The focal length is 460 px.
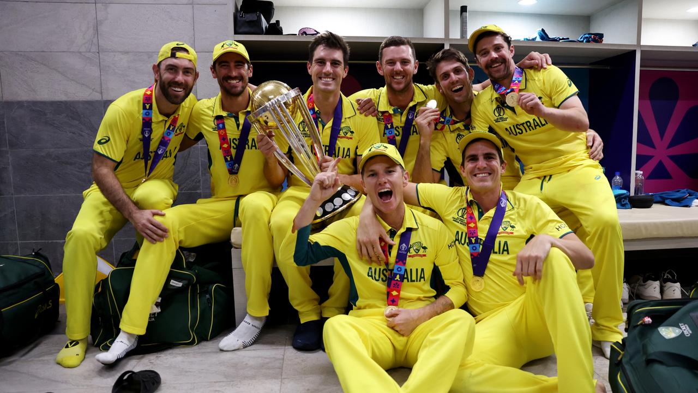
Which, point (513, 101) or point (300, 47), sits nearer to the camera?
point (513, 101)

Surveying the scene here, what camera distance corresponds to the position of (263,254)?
8.43 feet

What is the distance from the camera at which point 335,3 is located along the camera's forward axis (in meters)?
4.28

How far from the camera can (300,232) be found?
202 centimetres

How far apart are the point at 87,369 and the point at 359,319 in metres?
1.41

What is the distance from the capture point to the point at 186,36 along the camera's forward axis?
371cm

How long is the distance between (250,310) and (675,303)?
1.98 metres

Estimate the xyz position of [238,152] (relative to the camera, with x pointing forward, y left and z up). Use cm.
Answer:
(284, 68, 27)

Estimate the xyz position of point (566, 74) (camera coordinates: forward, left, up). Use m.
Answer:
(4.71, -2.23, 1.25)

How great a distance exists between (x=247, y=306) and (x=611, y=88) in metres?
3.83

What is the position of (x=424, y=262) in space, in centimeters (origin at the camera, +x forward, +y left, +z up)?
(213, -35, -30)

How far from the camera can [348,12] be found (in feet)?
14.3

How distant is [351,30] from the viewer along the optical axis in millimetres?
4367

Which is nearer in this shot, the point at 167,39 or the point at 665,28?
the point at 167,39

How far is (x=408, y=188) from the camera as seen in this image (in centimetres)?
245

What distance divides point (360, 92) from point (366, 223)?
1.32 m

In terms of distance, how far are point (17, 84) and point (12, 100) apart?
0.42 ft

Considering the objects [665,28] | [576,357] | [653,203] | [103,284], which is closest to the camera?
[576,357]

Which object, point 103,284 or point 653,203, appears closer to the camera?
point 103,284

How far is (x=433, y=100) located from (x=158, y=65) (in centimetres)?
171

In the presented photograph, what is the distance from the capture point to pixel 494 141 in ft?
7.04

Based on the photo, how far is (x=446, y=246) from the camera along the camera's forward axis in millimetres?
2158

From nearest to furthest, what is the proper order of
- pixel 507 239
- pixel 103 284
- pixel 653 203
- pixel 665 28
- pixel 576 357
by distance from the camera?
pixel 576 357
pixel 507 239
pixel 103 284
pixel 653 203
pixel 665 28
